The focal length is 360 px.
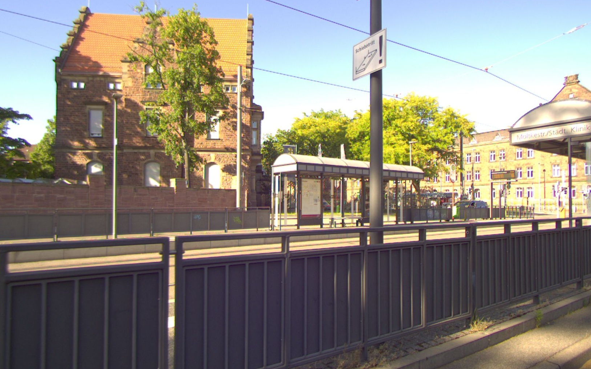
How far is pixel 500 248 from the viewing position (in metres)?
3.88

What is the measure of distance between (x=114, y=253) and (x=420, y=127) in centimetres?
3741

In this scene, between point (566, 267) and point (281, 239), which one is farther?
point (281, 239)

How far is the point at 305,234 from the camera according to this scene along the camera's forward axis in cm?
1370

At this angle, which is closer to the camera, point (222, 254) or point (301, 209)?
point (222, 254)

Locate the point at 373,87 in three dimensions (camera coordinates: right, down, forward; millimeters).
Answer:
(628, -754, 2948)

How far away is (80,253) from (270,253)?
16.3 ft

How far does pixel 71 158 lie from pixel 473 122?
4030cm

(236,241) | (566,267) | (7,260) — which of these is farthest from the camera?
(236,241)

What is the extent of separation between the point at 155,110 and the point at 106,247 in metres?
21.7

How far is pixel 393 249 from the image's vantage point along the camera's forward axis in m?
10.7

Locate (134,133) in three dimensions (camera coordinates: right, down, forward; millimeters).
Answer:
(-14515, -4409, 32075)

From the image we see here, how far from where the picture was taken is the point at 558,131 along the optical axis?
7.11 meters

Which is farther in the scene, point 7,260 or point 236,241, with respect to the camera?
point 236,241

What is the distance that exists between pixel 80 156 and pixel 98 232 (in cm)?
2463

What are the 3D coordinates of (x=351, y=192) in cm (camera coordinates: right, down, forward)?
(286, 38, 1851)

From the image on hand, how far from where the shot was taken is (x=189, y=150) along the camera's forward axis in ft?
91.9

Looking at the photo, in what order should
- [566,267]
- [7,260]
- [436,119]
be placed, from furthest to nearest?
[436,119], [7,260], [566,267]

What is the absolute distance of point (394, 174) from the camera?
61.3ft

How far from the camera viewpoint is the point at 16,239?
10.5m

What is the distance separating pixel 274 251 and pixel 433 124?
32.8m

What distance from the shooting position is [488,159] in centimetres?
7696

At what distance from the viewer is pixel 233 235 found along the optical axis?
1192 centimetres
